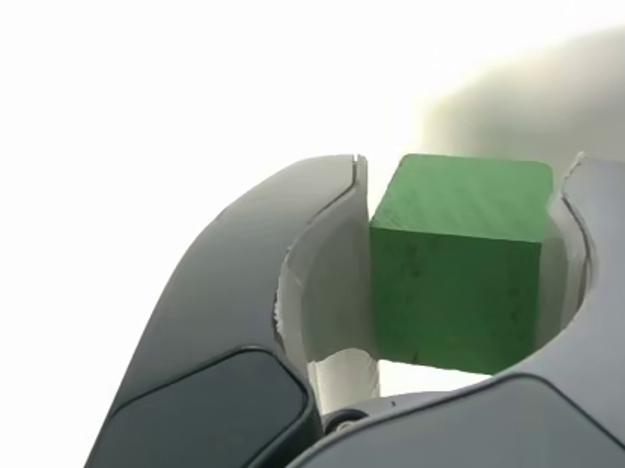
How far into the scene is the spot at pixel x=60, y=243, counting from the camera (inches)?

11.1

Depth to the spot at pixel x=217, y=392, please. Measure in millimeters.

73

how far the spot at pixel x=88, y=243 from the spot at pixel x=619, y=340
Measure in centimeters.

25.1

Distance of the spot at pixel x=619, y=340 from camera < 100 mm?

Yes

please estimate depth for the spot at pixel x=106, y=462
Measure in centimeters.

6.7

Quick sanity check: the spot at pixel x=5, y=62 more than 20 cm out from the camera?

Yes

